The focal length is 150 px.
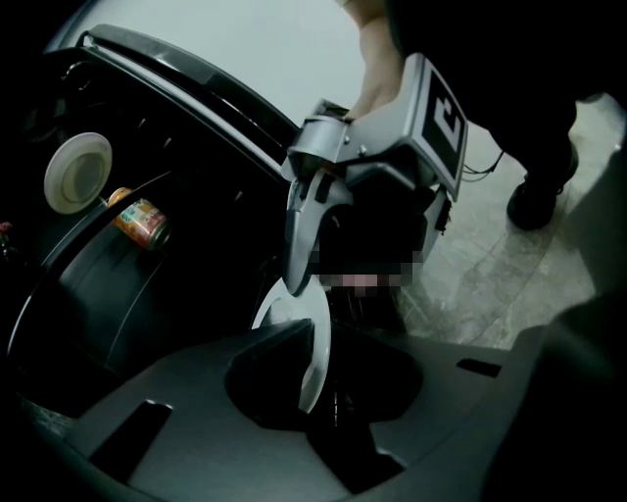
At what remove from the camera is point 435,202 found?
0.085m

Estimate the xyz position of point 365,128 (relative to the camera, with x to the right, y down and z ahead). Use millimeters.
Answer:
(30, -72, 71)

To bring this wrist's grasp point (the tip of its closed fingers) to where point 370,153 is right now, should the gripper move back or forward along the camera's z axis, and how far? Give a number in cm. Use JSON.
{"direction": "back", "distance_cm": 4.0}

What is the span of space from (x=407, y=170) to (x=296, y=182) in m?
0.093

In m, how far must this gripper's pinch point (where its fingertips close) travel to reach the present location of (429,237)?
0.101

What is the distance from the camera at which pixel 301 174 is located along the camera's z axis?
0.126m

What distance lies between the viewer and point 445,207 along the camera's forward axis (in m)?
0.089

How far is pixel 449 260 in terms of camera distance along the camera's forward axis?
262 millimetres

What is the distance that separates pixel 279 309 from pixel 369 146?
0.138 m

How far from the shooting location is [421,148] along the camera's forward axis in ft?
0.178

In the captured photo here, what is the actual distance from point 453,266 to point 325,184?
1.084 feet

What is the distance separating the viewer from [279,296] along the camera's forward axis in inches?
5.13

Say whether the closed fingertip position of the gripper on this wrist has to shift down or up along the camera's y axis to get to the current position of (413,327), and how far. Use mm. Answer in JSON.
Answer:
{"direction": "down", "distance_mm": 103}

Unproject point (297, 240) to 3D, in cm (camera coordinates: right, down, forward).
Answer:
(-1.5, -0.8, 12.0)

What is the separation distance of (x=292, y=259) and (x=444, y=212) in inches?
5.02

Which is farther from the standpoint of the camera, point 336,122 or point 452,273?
point 452,273

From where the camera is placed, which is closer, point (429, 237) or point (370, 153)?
point (370, 153)

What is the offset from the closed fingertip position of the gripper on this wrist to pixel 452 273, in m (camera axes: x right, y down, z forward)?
(0.281, -0.006, 0.136)

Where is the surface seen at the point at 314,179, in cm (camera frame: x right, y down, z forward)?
(0.0, -5.7, 11.2)

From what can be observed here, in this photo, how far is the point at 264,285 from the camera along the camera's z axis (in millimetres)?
268

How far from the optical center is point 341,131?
8.8 cm

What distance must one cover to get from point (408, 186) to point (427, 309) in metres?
0.290

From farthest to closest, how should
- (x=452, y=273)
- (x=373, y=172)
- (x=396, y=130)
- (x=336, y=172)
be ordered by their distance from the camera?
(x=452, y=273), (x=336, y=172), (x=373, y=172), (x=396, y=130)

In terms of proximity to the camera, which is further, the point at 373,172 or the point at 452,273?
the point at 452,273

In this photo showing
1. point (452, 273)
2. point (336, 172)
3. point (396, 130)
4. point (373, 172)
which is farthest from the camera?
point (452, 273)

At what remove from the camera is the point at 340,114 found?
3.37 inches

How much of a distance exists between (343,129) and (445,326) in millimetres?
341
